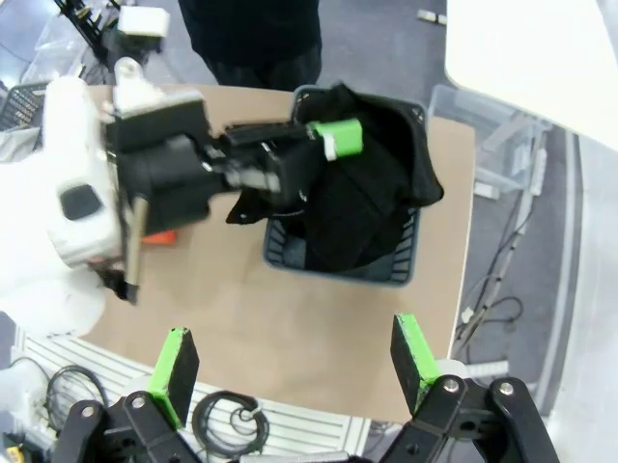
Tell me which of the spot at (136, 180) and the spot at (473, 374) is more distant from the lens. The spot at (473, 374).
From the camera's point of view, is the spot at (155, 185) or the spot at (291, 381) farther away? The spot at (291, 381).
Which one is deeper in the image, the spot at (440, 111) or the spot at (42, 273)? The spot at (440, 111).
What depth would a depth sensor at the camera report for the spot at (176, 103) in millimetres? Roughly 187mm.
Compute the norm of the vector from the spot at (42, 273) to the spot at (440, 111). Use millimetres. Roughly 1666mm.
